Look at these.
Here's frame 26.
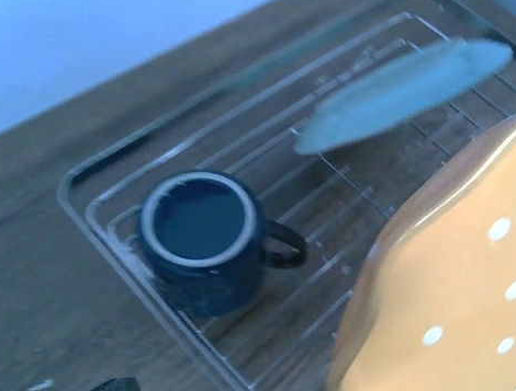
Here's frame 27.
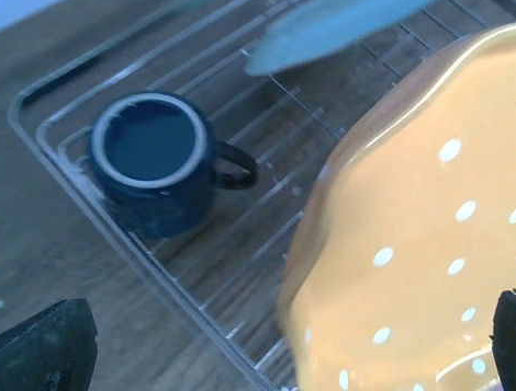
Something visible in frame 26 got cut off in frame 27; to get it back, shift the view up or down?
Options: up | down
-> up
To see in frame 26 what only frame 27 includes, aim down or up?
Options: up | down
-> down
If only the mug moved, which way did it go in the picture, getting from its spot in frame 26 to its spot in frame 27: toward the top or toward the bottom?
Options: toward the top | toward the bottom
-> toward the top
